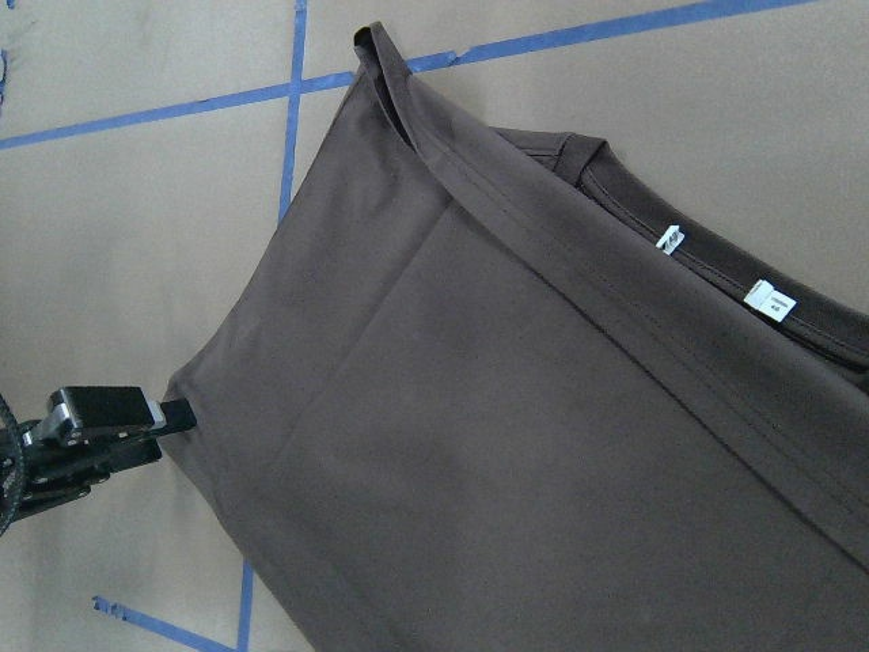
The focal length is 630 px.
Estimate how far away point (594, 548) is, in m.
0.32
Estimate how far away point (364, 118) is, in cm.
41.2
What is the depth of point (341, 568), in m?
0.39
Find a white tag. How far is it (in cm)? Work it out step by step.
Position in the image: (762, 298)
Edge pixels: (753, 289), (787, 313)
Span in the image = √((787 - 753)² + (313 - 289)²) = 42 px
Actual span ≈ 1.8 cm
Distance = focal length × actual span / span in the image = 630 × 1.8 / 42 = 27.0 cm
